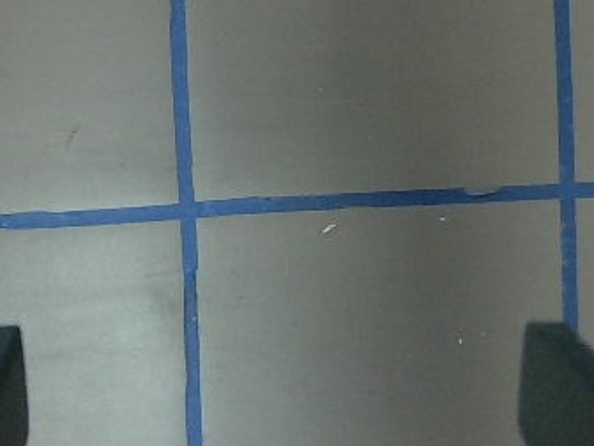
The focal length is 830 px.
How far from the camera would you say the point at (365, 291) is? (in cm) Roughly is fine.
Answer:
The depth is 53 cm.
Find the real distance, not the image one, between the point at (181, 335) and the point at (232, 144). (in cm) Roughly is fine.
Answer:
~12 cm
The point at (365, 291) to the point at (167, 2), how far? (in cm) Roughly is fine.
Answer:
It's about 22 cm.
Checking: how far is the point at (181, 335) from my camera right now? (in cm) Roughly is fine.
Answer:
Around 52 cm.
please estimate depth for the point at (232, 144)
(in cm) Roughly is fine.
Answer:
I'd estimate 51 cm.
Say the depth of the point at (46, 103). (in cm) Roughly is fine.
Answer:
Roughly 50 cm.
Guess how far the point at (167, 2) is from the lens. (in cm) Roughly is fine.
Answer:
Somewhere near 50 cm.
